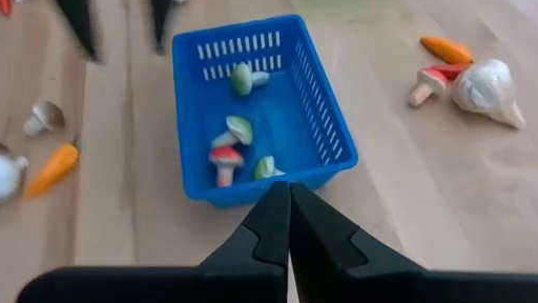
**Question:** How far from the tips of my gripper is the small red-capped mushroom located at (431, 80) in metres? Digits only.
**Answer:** 0.245

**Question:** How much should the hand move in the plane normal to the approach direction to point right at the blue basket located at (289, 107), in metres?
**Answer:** right by 0.017, down by 0.028

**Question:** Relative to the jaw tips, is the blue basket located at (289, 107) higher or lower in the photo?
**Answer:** higher

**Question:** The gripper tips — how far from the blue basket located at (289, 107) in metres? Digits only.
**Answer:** 0.207

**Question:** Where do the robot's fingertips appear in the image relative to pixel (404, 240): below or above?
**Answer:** above

